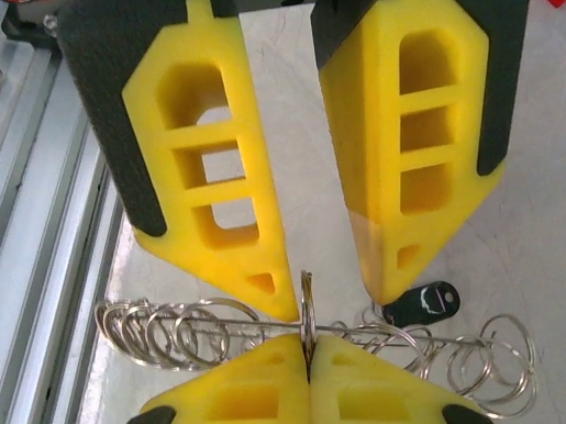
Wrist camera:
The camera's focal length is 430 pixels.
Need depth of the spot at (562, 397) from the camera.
24.2 centimeters.
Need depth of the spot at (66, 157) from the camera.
27.1 centimeters.
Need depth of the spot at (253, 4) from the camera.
10.9 centimeters.
